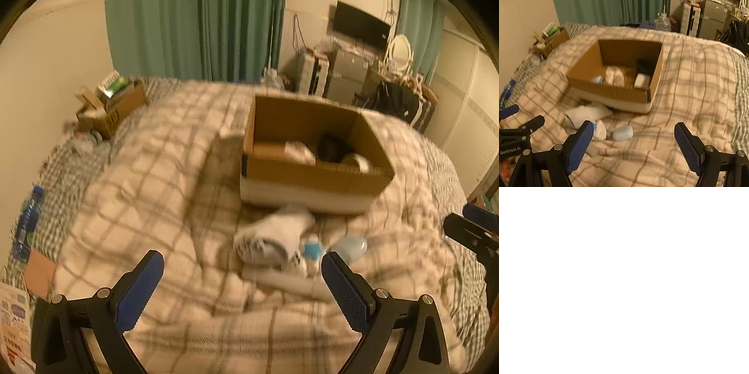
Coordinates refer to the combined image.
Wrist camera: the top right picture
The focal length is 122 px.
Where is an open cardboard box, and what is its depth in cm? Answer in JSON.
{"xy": [615, 91], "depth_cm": 26.8}
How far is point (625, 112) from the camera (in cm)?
33.1
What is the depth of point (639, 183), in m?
0.162
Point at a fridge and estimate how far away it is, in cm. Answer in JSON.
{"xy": [714, 15], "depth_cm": 129.7}
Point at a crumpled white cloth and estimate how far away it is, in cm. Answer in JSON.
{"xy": [615, 75], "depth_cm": 36.5}
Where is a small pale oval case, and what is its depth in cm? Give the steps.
Pixel: (623, 132)
Edges: (612, 136), (633, 130)
Size in the image = sqrt((633 - 612)^2 + (136 - 130)^2) = 22 px
Actual size: about 5.2 cm
Distance from the camera = focal length * actual size / size in the image = 122 * 5.2 / 22 = 28.8 cm
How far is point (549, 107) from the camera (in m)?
0.336
